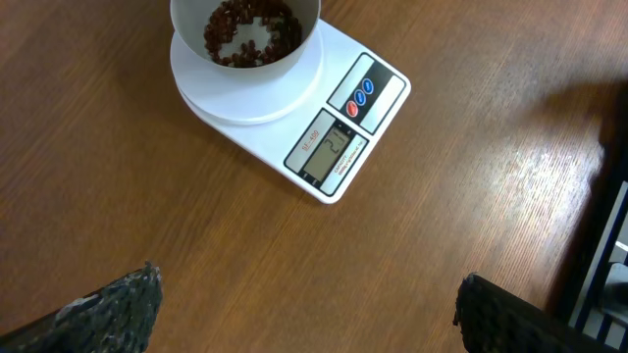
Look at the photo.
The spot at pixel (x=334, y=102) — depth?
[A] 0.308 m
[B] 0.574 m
A
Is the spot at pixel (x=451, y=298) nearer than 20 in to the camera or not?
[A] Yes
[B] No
A
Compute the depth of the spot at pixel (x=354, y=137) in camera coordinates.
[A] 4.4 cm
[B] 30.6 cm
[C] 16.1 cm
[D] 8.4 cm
B
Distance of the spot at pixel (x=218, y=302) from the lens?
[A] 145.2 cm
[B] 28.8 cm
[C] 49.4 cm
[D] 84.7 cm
B
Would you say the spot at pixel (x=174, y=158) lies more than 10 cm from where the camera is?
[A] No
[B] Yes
B
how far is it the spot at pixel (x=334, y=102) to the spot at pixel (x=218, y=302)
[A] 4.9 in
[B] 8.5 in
B
